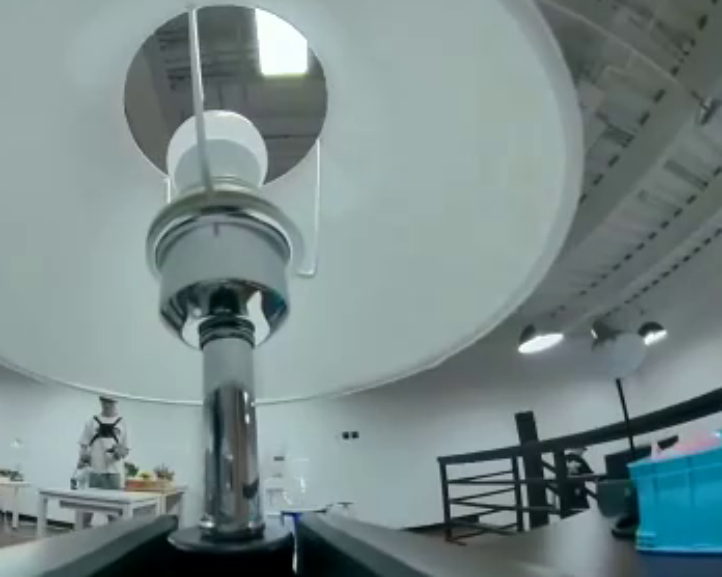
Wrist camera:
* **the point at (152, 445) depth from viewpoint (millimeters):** 2843
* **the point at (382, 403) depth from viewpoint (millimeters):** 3903
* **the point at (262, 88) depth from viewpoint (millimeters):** 1633
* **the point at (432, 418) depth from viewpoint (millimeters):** 3974
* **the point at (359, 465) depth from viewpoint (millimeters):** 3437
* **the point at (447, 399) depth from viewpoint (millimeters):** 4150
